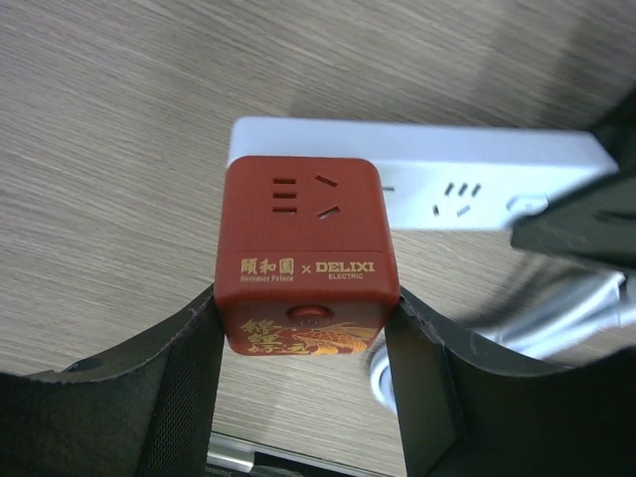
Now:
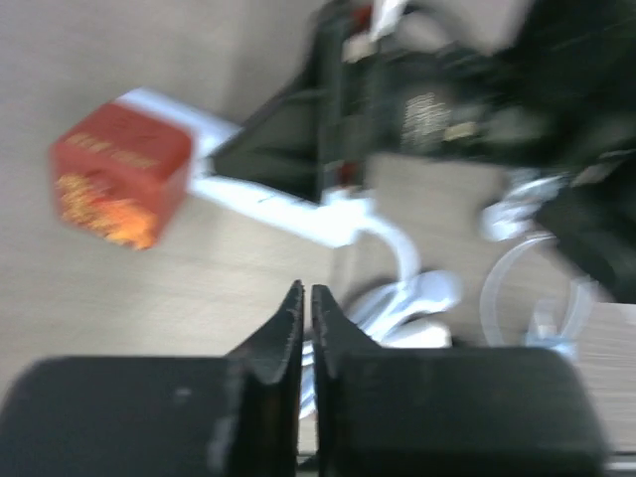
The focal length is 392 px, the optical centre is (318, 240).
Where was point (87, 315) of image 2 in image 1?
hidden
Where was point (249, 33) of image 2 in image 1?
out of view
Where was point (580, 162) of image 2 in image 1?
out of view
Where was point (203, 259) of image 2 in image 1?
hidden
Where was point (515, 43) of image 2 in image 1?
moved
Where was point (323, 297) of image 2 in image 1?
on the gripper
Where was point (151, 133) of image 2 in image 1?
moved
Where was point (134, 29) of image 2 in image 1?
out of view
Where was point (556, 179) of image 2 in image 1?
out of view
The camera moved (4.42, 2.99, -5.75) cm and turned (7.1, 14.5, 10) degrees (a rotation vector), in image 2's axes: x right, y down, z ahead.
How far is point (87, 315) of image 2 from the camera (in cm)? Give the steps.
Match in image 1: hidden, so can't triangulate
Depth ~ 28.2 cm
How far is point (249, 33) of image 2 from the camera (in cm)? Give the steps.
Match in image 1: out of view, so can't triangulate
Depth ~ 29.0 cm
